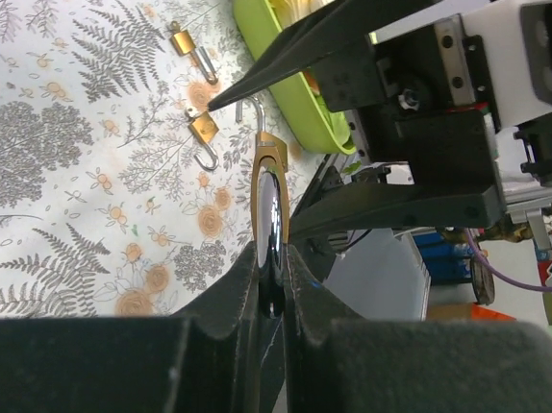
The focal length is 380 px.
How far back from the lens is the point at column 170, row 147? 45.4 cm
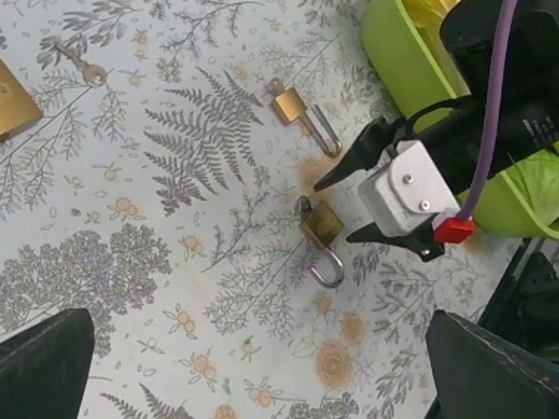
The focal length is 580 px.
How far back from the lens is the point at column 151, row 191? 44.7 cm
